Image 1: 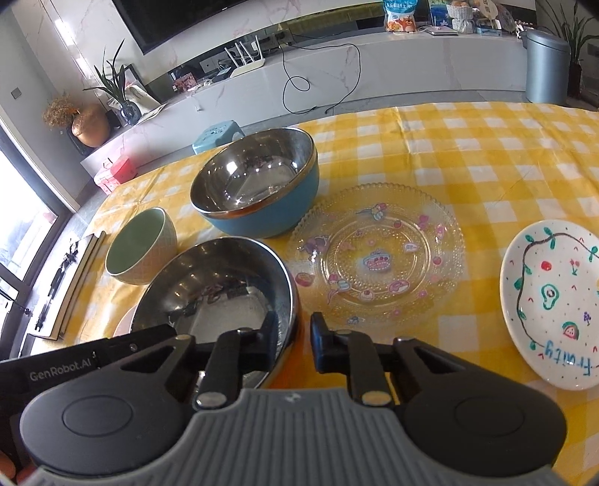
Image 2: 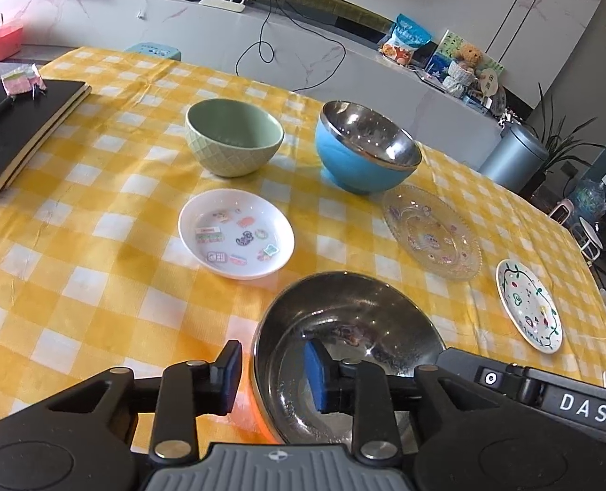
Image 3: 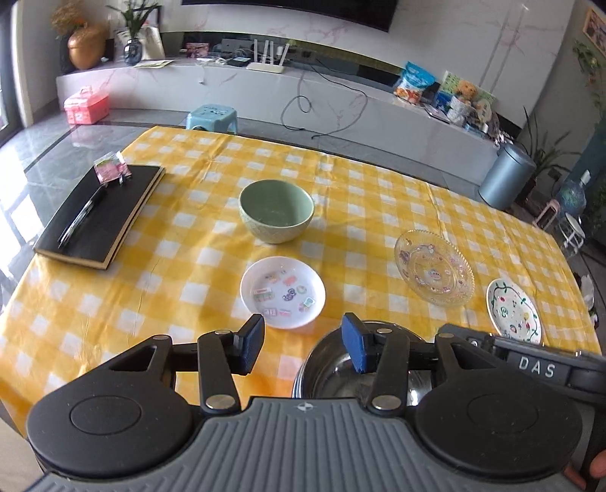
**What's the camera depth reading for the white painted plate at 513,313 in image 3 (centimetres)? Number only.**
37.8

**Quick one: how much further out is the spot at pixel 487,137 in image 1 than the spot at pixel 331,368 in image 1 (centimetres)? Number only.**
17.8

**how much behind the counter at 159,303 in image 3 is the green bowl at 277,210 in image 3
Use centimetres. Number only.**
10.4

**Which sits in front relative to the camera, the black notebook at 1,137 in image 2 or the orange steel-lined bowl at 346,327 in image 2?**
orange steel-lined bowl

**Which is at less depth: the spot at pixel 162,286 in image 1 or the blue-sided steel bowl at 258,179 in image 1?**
spot at pixel 162,286 in image 1

